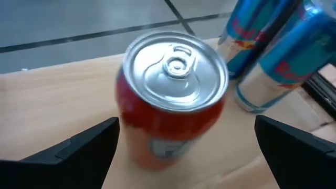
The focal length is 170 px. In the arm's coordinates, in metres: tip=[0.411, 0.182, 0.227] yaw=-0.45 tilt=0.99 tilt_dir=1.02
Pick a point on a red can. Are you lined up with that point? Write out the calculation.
Red can: pixel (170, 100)
Where the gripper would land if lowered straight down: (184, 125)
Error right in the image ~ -0.013 m
Error up in the image ~ 0.000 m
Image right, in the arm's axes = (cos(yaw), sin(yaw)) = (cos(-0.45), sin(-0.45)) = (0.900, -0.435)
Image up, in the arm's axes = (-sin(yaw), cos(yaw)) = (0.435, 0.900)
Move = error right * image right + error up * image up = -0.013 * (0.900, -0.435) + 0.000 * (0.435, 0.900) = (-0.012, 0.006) m
Target = tip + move = (0.411, 0.182) + (-0.012, 0.006) = (0.399, 0.188) m
Distance to move = sqrt((-0.012)**2 + 0.006**2) = 0.013 m
Lined up (within 0.02 m)? 0.013 < 0.02, so yes
